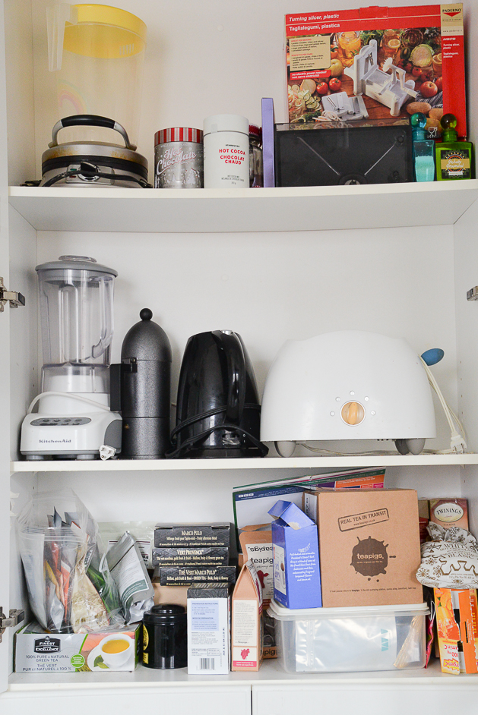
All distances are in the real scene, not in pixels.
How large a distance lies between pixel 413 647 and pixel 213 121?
1027 mm

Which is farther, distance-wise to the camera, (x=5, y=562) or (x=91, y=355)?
(x=91, y=355)

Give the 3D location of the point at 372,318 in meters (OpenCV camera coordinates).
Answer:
(0.29, -0.09, 1.37)

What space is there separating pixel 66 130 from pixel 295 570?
96 cm

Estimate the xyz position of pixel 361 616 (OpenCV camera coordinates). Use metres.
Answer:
(0.22, 0.46, 1.08)

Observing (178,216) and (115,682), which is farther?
(178,216)

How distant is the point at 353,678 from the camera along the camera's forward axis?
3.44 ft

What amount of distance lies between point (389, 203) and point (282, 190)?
220 millimetres

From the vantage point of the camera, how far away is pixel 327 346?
3.70 feet

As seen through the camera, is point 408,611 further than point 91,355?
No

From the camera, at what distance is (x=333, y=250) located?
1.38 m

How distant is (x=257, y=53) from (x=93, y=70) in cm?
37

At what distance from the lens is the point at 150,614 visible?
111 cm

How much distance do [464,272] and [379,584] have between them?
0.64 metres

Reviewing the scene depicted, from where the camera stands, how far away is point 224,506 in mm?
1330

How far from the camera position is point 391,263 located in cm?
137

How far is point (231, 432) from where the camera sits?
1.16 m

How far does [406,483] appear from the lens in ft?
4.35

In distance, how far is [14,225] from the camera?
3.93 feet

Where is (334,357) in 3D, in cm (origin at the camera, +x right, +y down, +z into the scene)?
(17, 0, 112)

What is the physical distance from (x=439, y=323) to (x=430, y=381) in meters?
0.18
